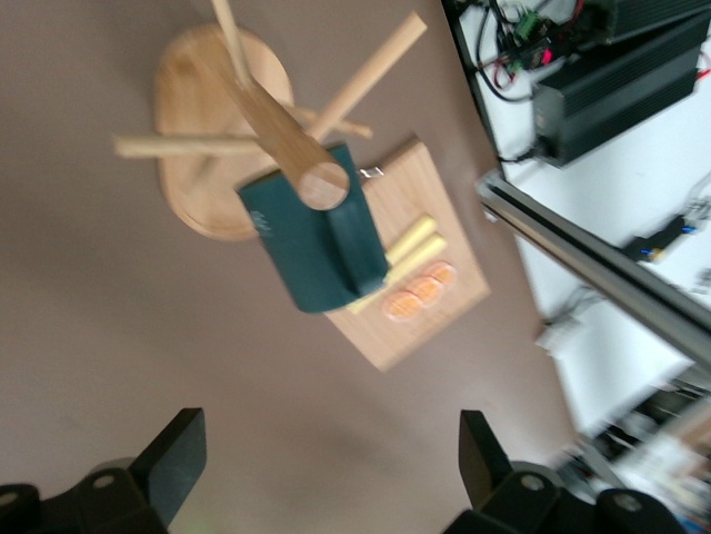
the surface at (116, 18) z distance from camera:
363 mm
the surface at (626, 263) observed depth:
466 mm
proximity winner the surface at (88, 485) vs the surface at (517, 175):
the surface at (88, 485)
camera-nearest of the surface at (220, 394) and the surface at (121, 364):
the surface at (121, 364)
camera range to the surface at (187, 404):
639 mm
